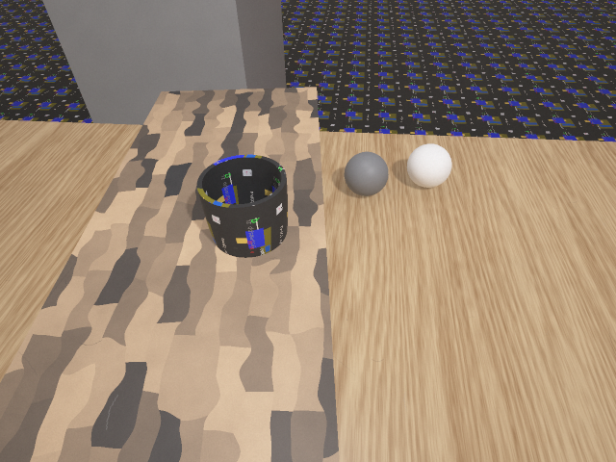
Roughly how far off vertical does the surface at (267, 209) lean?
1°
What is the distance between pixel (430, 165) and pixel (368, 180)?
6.2 centimeters
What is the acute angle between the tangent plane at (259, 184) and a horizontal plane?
88°
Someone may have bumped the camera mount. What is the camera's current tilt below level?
43°
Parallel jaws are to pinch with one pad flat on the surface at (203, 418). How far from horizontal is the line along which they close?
90°
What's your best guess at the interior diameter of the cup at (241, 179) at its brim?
6.5 centimeters
